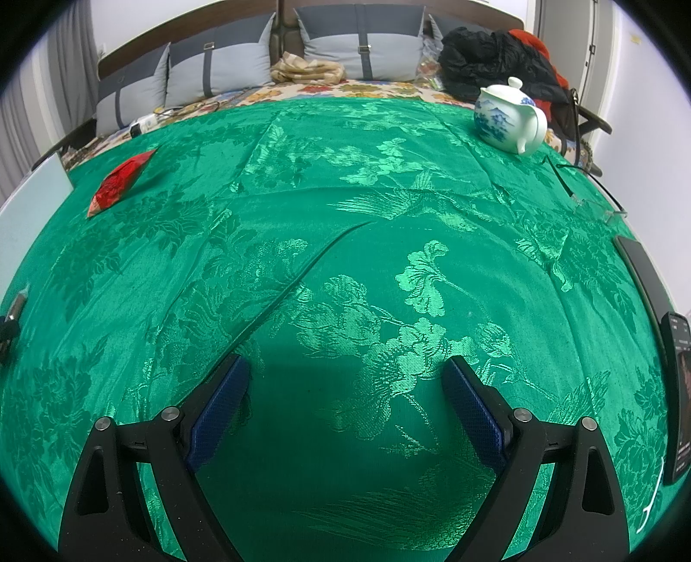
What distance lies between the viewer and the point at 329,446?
9.9 cm

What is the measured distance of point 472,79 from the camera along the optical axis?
70.9 cm

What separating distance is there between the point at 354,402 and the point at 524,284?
0.434ft

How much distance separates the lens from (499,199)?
20.5cm

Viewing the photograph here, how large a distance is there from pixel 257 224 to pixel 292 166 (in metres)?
0.088

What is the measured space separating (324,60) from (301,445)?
127.8 centimetres

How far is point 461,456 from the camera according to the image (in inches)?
3.63

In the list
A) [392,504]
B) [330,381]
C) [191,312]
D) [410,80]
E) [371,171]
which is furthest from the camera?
[410,80]

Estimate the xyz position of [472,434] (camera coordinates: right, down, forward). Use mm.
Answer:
(47, 53, 77)

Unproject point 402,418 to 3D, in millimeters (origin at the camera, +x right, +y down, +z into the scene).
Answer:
(27, 58, 106)

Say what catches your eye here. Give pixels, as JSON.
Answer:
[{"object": "headboard", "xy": [130, 54]}]

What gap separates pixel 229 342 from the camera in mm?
128

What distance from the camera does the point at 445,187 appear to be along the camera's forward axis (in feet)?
0.695

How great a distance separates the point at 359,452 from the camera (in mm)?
97

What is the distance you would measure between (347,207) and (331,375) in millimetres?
123

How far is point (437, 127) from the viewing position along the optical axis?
0.314m

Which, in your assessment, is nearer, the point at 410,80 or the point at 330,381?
the point at 330,381

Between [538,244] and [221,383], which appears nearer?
[221,383]
